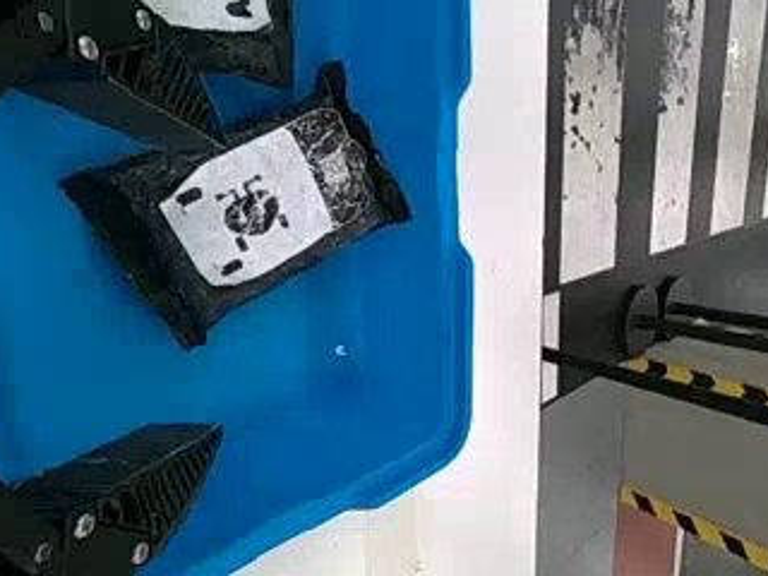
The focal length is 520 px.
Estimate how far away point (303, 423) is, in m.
0.295
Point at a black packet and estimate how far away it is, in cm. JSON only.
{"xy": [214, 222], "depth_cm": 22.5}
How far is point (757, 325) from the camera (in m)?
2.130
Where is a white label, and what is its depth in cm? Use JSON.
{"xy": [248, 214], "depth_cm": 23.3}
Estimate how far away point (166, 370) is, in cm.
25.7
